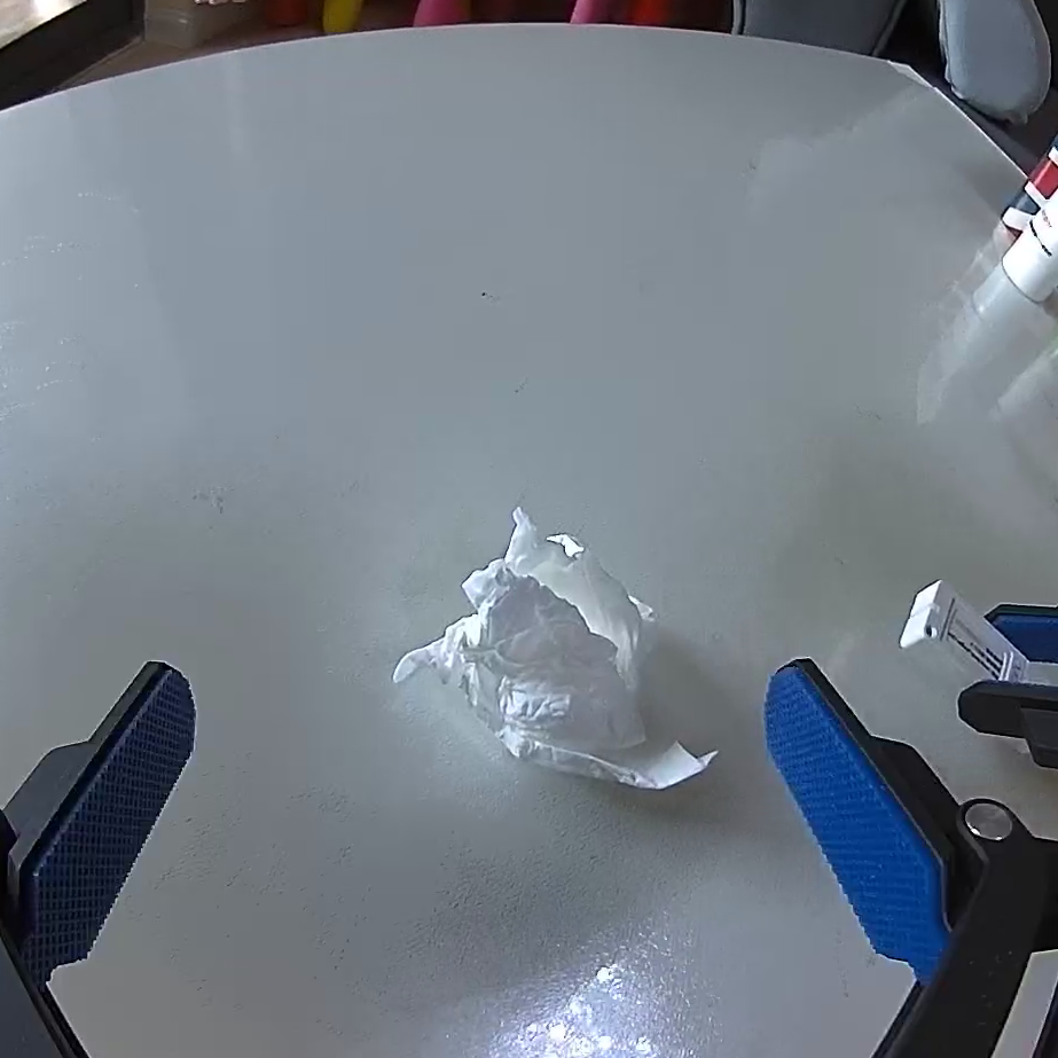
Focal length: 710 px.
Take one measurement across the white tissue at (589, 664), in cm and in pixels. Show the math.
True size ~ 3.9 cm
Edges: (519, 757), (637, 602)
Size in the image = sqrt((637 - 519)**2 + (757 - 602)**2) = 195 px
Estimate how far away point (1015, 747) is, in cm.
15.3
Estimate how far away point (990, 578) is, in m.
0.182
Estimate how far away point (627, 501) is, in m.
0.176
